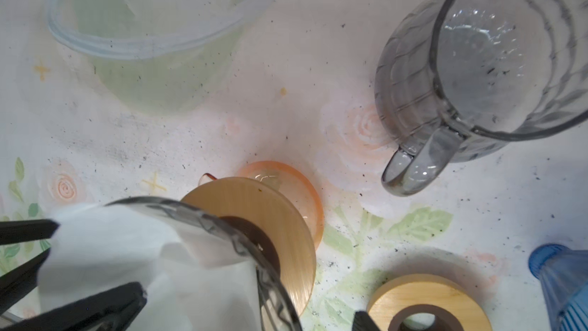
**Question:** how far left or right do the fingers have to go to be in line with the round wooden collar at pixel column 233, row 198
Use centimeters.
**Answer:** left by 3.3

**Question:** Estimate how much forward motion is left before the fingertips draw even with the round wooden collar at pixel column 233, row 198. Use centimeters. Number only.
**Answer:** 6.0

